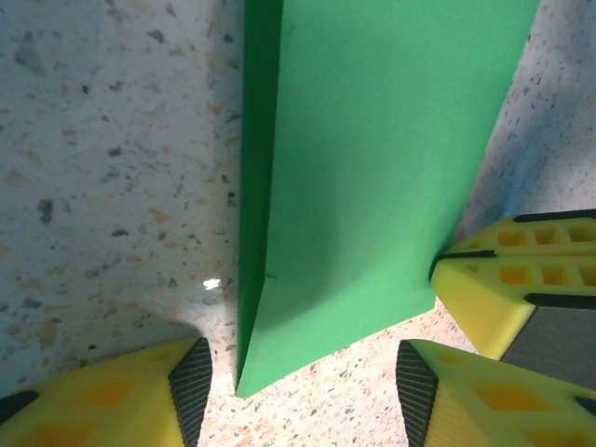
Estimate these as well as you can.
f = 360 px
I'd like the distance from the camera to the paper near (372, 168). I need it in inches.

About 4.2 inches.

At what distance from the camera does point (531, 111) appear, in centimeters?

It's 15.5 centimeters away.

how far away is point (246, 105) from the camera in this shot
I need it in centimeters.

It's about 7.6 centimeters away.

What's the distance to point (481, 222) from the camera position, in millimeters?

165 millimeters or so.

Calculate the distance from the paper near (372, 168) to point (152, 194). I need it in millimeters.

Somewhere around 62 millimeters.

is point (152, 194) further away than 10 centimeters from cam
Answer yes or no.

no

